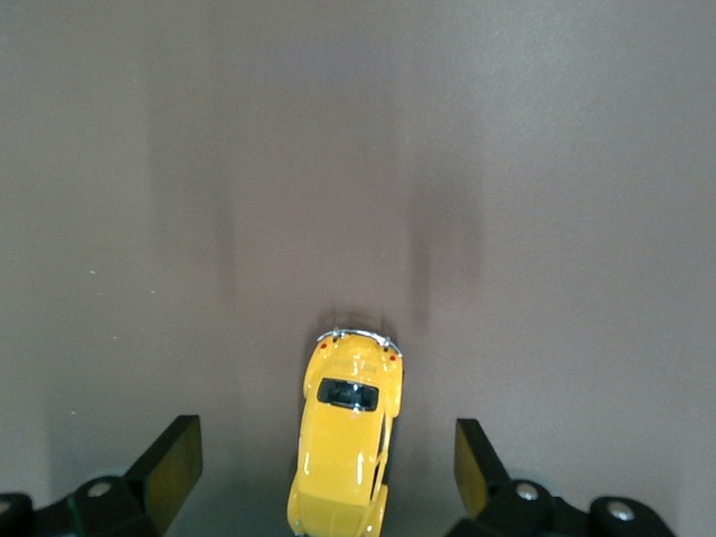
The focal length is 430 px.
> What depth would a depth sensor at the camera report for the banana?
No banana in view, so I can't say.
> How far apart are point (410, 235) and point (627, 84) in real space, point to point?
11.0 cm
> What distance is the car from the camera at?
17.7 cm
> Compute the norm of the vector from point (670, 432) to point (467, 394).
9.2 cm
